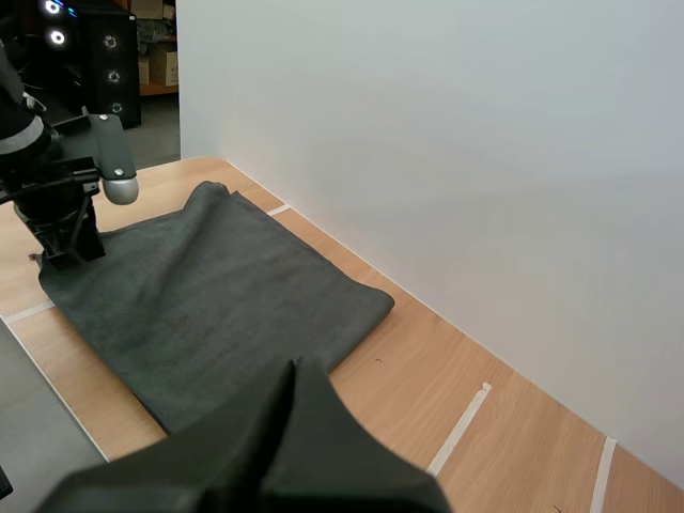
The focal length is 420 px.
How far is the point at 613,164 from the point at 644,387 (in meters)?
0.274

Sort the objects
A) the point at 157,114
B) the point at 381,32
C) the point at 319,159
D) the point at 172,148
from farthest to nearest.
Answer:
the point at 157,114 > the point at 172,148 > the point at 319,159 > the point at 381,32

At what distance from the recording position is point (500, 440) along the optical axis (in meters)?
0.498

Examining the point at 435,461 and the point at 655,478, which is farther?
the point at 655,478

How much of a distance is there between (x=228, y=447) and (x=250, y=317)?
1.604 feet

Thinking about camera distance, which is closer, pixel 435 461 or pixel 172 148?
pixel 435 461

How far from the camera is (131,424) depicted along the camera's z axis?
1.322ft

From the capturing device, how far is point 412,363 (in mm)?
556

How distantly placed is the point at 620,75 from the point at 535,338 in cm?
32.7

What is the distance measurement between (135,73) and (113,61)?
11.8cm

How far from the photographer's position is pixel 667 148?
1.295 feet

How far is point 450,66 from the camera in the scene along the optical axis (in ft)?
1.604

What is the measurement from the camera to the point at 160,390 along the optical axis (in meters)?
0.433

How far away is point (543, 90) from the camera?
0.439 meters

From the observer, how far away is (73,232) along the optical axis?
383 millimetres

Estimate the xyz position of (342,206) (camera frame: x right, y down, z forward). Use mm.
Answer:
(-7, -87, 685)

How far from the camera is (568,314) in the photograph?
517mm

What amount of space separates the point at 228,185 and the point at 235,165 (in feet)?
0.237

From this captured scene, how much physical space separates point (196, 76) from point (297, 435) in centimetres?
86.3

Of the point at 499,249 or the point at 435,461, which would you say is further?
the point at 499,249

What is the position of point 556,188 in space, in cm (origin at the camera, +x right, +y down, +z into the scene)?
(23.9, -8.1, 47.0)

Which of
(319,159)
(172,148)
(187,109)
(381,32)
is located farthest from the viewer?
(172,148)

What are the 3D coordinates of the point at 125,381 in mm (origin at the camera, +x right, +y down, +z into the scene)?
(-232, 128, 431)
